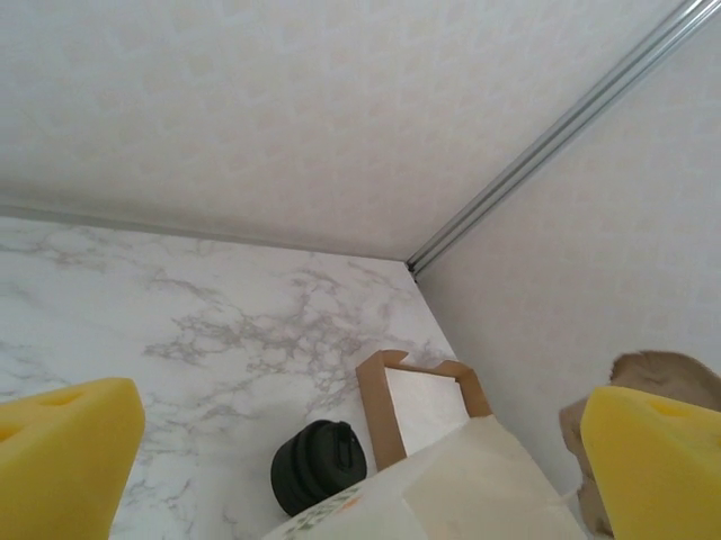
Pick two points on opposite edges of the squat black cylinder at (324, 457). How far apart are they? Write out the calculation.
True span ≈ 9.8 cm
Opposite edges: (272, 486), (357, 440)
Span in pixels = √((357 − 272)² + (486 − 440)²) = 97 px
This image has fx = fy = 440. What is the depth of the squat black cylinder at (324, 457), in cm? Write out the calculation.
Depth = focal length × true span / span in pixels = 440 × 9.8 / 97 = 44.5 cm
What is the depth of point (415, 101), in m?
0.586
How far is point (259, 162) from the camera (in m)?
0.567
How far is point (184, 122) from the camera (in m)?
0.475
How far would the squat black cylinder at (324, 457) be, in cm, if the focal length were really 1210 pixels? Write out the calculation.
Depth = focal length × true span / span in pixels = 1210 × 9.8 / 97 = 122.2 cm
